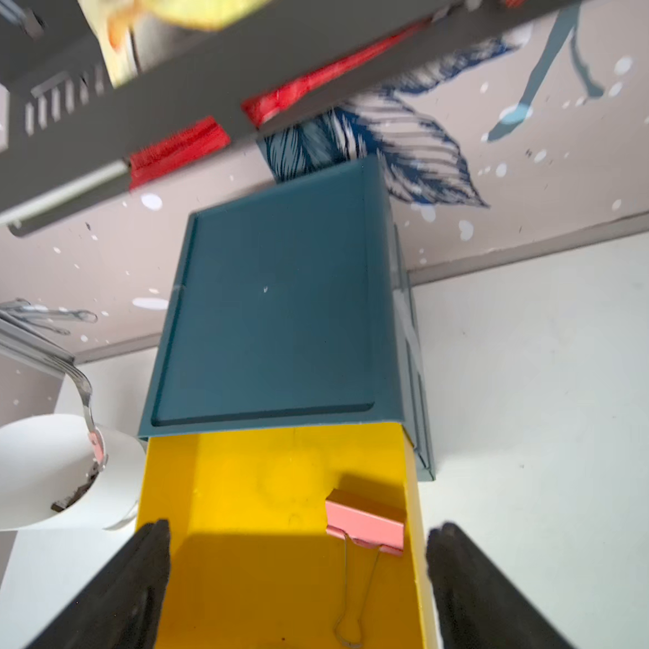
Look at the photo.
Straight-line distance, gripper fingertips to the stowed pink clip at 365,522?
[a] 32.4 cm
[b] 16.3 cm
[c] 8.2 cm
b
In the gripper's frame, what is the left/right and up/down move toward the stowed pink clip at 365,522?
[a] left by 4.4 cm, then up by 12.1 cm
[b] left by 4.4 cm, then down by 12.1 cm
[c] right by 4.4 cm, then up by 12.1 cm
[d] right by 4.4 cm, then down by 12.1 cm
d
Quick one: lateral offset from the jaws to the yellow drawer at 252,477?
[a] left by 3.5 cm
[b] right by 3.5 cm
a
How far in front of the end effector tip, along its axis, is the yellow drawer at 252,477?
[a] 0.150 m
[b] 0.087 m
a
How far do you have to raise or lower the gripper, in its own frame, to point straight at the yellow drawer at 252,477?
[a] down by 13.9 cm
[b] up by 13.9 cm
a
